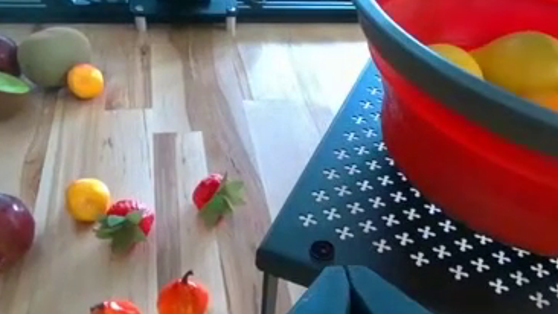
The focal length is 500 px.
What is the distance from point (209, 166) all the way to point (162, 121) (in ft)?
0.259

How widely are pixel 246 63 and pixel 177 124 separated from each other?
0.135 metres

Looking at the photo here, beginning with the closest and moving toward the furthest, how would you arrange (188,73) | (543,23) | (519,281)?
(519,281) < (543,23) < (188,73)

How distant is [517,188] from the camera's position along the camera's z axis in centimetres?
16.1

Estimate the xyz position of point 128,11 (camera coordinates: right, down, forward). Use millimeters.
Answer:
(-178, -173, 616)

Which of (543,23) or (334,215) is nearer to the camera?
(334,215)

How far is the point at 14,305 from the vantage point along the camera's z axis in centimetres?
31.4

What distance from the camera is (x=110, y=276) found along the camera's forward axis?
0.336 m

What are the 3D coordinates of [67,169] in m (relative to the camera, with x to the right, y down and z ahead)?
(-0.173, 0.012, 0.414)

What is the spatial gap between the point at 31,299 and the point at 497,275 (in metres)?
0.282

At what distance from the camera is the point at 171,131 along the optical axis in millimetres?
464

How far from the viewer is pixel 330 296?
0.085 meters

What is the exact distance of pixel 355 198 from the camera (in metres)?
0.215

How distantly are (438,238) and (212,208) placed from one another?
20.4cm

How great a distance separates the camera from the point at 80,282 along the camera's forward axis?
0.331 m

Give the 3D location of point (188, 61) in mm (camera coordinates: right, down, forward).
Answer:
(-99, -104, 563)

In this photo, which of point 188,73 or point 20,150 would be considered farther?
point 188,73

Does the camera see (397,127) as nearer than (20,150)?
Yes

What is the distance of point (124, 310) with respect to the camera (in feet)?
0.951

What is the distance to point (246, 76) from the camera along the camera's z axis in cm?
54.7

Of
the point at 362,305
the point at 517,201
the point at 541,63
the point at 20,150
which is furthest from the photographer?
the point at 20,150

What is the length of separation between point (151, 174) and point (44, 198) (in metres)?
0.082

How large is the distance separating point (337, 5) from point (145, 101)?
31.3 cm
